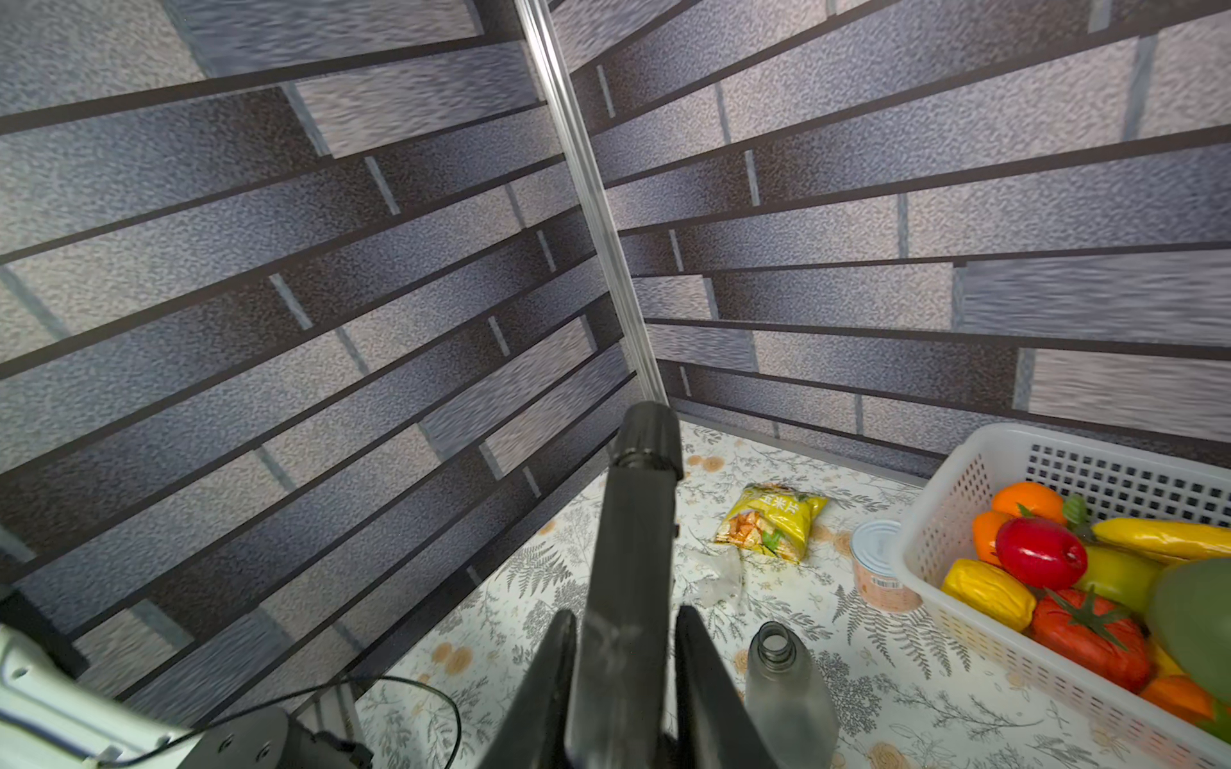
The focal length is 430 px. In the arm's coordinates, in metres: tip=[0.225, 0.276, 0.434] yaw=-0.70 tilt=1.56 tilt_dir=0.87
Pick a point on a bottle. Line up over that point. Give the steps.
Bottle: at (788, 700)
Spot straight below the gripper: (624, 633)
Offset right in the image ≈ 0.042 m
Offset up in the image ≈ 0.144 m (measured parallel to the ground, though from here the point appears below the landing spot)
Image right, in the arm's axes = (cos(yaw), sin(yaw)) = (cos(-0.70), sin(-0.70)) = (0.765, -0.644)
Image up, in the arm's axes = (-sin(yaw), cos(yaw)) = (0.644, 0.765)
Move = offset right × image right + offset up × image up = 0.042 × (0.765, -0.644) + 0.144 × (0.644, 0.765) = (0.125, 0.083) m
Target = tip + move = (0.225, 0.276) + (0.125, 0.083) = (0.350, 0.359) m
Distance to move = √(0.125² + 0.083²) = 0.150 m
Lined up already (within 0.02 m)? 0.150 ≥ 0.02, so no
